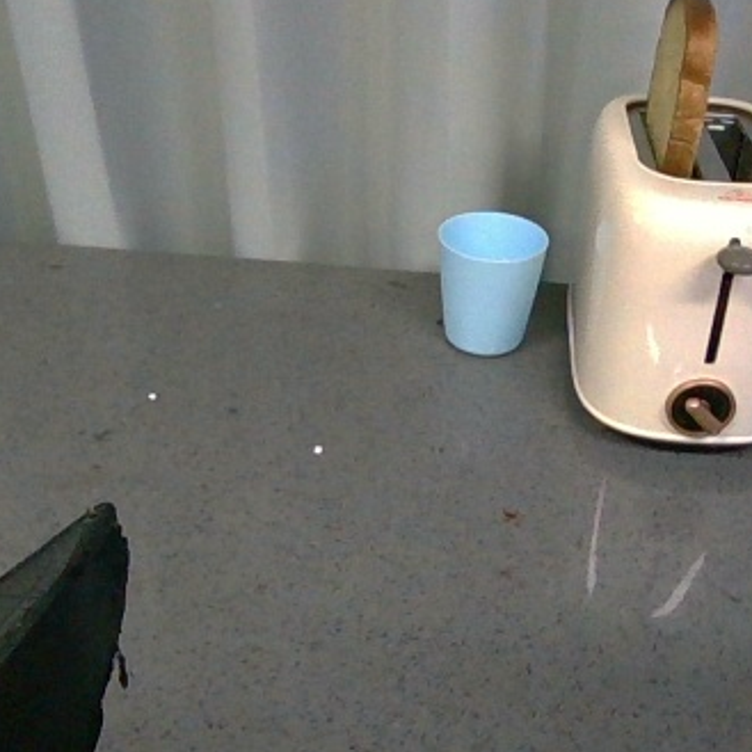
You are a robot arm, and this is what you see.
### Quick one: lateral offset from the jaws to the cream toaster, in meters? A rough figure will do.
Roughly 0.14 m right for the cream toaster.

### The cream toaster: how far in front of the fingers, along the direction the hand points, in meters? A rough figure will do.
Close to 0.37 m.

